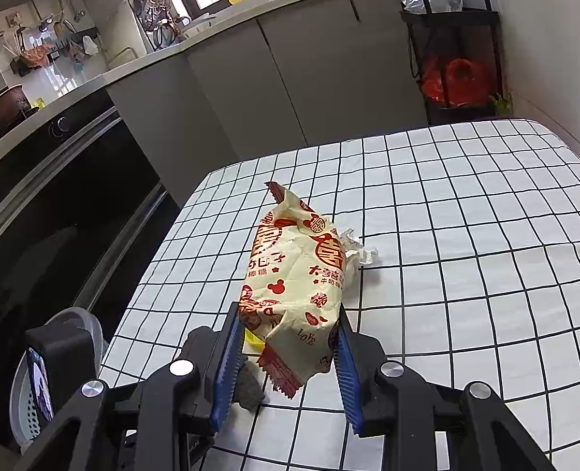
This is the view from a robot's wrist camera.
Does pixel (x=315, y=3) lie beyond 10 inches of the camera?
Yes.

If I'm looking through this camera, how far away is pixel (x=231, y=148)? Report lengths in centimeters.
I'd estimate 135.4 centimeters.

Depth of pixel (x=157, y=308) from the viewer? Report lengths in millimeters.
Its depth is about 359 millimeters.

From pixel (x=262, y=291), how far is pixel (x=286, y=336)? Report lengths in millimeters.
It's about 22 millimeters.

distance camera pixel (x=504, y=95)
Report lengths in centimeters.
I'd estimate 61.0 centimeters.

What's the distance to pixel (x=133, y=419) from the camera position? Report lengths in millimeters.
Its depth is about 61 millimeters.

